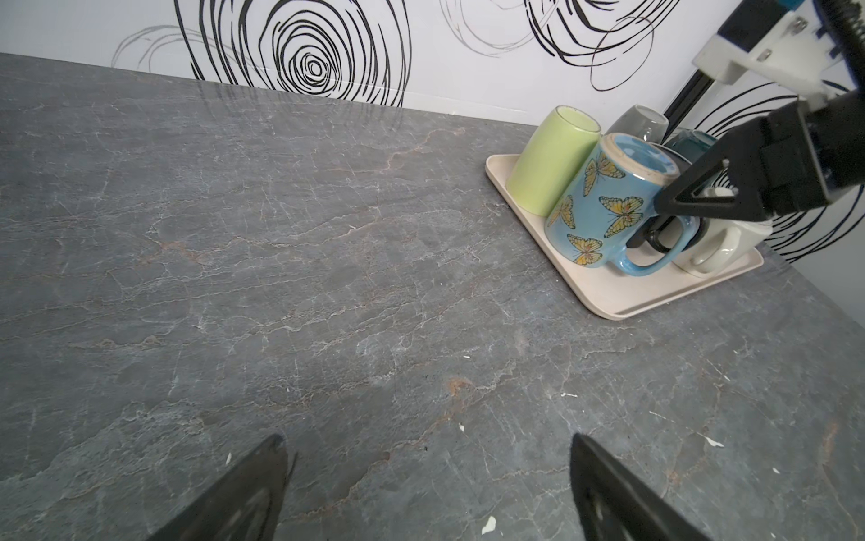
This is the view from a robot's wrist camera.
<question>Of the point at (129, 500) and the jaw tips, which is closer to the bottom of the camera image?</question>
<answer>The point at (129, 500) is closer to the bottom edge than the jaw tips.</answer>
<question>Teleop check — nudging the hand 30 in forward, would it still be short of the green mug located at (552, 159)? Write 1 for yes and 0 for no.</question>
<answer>0</answer>
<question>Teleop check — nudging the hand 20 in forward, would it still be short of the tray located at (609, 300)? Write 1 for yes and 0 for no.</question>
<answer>0</answer>
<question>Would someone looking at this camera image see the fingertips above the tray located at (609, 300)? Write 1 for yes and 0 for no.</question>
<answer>0.</answer>
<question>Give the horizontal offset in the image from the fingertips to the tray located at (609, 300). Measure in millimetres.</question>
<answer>Around 199 mm right.</answer>
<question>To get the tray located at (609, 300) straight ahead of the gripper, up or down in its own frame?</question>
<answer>Go down.</answer>
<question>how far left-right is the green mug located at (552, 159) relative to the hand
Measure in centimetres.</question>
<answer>Best guess: 14.4 cm right.</answer>
